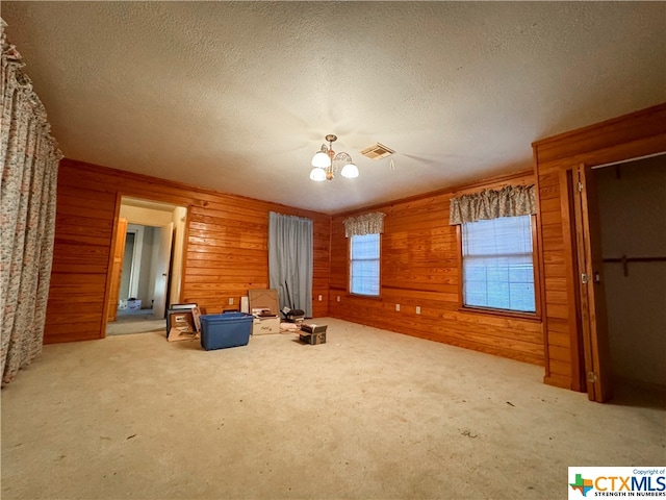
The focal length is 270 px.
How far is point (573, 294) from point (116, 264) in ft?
22.8

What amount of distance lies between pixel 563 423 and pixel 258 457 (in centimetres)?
191

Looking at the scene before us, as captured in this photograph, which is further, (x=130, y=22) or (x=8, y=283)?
(x=8, y=283)

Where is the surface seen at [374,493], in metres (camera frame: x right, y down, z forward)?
(0.18, 1.05, 1.16)

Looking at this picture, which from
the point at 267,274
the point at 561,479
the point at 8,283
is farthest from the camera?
the point at 267,274

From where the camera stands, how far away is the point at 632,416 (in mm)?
1844

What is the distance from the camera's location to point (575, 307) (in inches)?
87.1

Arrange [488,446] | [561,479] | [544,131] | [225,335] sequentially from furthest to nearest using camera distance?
[225,335]
[544,131]
[488,446]
[561,479]

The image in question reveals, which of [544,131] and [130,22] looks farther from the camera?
[544,131]

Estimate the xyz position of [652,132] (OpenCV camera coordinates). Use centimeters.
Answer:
(243, -89, 205)

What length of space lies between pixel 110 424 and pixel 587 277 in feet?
11.5

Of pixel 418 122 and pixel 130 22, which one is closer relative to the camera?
pixel 130 22

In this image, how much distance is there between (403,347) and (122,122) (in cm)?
389

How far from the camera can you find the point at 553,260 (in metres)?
2.40

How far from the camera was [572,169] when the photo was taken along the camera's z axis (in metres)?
2.31

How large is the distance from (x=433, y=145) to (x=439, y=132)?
25cm

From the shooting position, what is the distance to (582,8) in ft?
4.34

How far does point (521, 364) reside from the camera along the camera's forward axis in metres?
2.99

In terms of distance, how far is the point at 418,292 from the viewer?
429 cm

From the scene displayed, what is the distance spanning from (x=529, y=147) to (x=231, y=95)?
284 centimetres

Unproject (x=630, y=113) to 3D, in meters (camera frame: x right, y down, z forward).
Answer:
(2.32, -1.07, 2.11)

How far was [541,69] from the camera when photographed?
1710 mm

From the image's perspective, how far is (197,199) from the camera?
432cm
